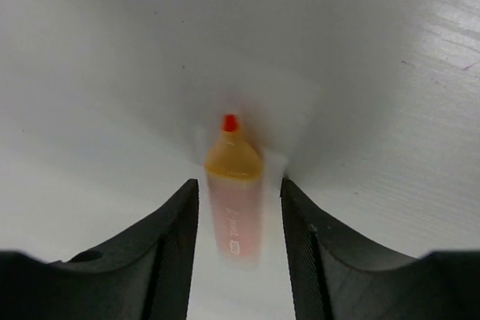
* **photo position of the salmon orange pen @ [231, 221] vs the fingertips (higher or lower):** lower
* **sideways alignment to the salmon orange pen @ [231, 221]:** left: 0.3cm
